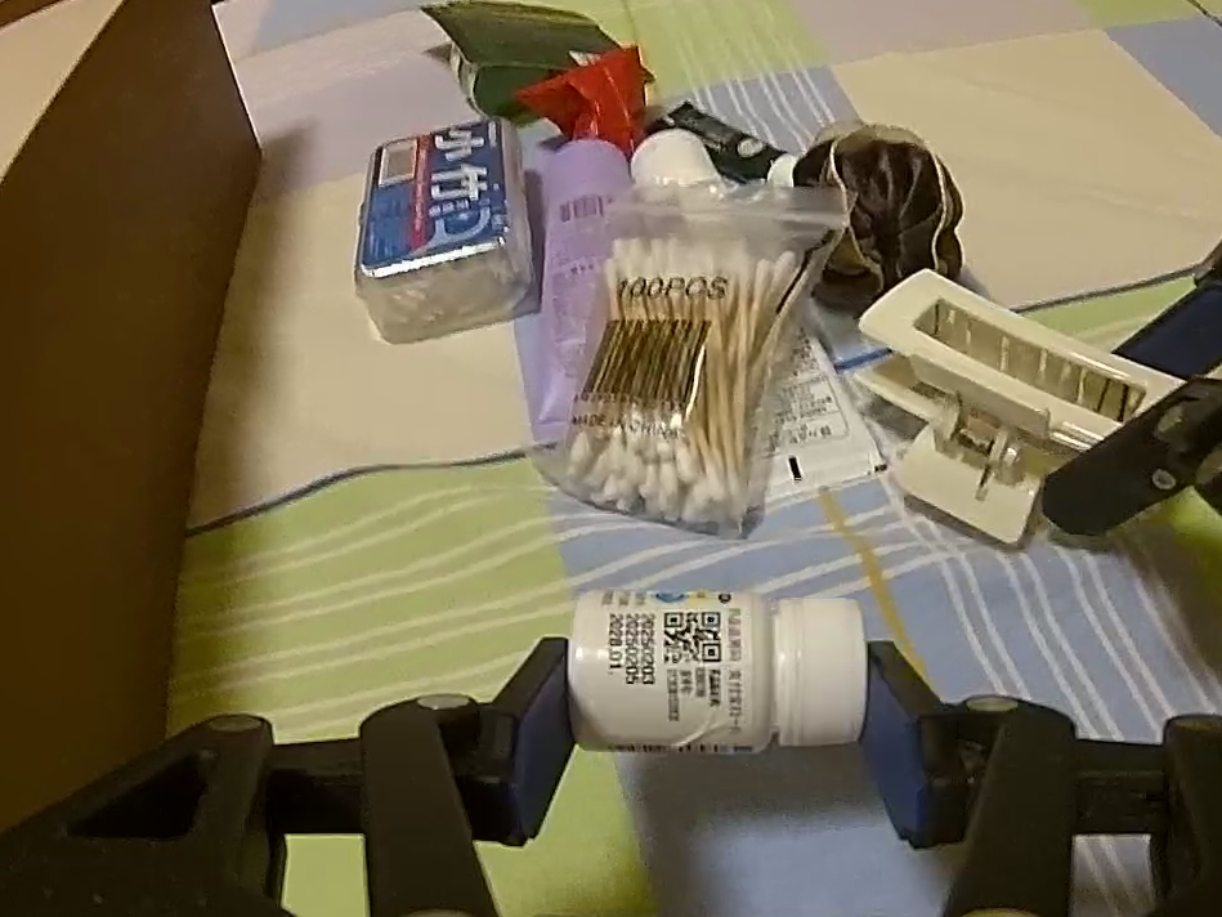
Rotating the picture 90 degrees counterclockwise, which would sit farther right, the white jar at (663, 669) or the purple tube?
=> The white jar
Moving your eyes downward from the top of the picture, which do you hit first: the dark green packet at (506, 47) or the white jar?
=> The dark green packet
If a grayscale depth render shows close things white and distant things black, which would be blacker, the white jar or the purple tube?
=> The purple tube
